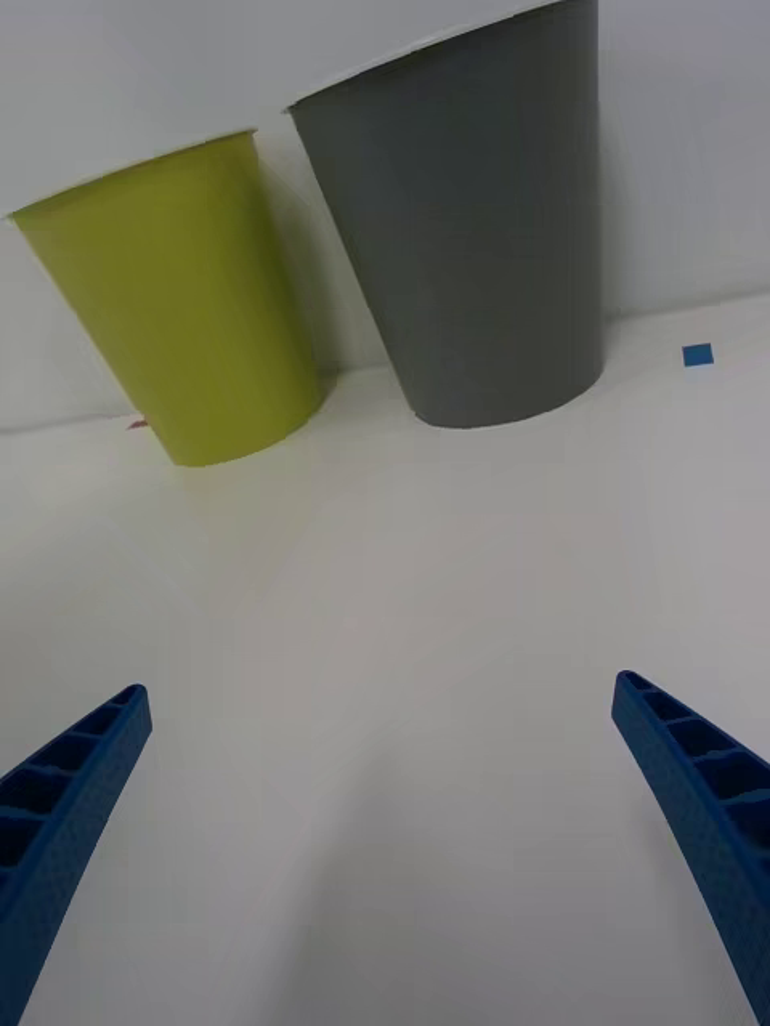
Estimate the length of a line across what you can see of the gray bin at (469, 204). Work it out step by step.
Real size ≈ 23.6 cm
Opposite edges: (438, 44), (579, 391)
Apparent size = √((579 − 438)² + (391 − 44)²) = 375 px
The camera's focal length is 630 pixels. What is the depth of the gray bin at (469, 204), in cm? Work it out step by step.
Depth = focal length × real size ÷ apparent size = 630 × 23.6 ÷ 375 = 39.6 cm
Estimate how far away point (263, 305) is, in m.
0.506
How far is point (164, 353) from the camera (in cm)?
49.6
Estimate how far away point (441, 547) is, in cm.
35.6
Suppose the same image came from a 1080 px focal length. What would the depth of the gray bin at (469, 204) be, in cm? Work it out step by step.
Depth = focal length × real size ÷ apparent size = 1080 × 23.6 ÷ 375 = 68.0 cm
